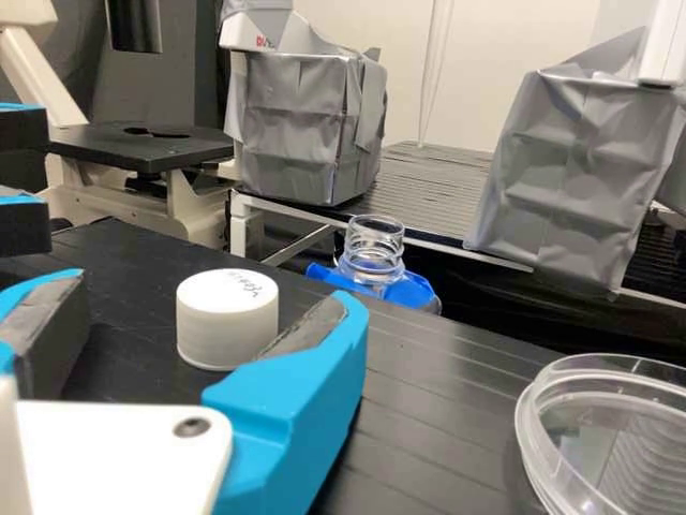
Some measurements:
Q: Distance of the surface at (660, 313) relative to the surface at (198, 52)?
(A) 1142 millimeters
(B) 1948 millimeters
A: (A) 1142 millimeters
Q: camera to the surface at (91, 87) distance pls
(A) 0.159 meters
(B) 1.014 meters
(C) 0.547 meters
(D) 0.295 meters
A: (B) 1.014 meters
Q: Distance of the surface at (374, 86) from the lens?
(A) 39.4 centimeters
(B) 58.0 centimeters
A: (A) 39.4 centimeters
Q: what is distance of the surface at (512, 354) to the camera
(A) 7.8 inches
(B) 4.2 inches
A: (A) 7.8 inches
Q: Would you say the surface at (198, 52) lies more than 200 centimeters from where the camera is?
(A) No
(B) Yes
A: (A) No
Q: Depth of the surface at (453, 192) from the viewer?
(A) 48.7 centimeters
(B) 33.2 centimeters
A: (A) 48.7 centimeters
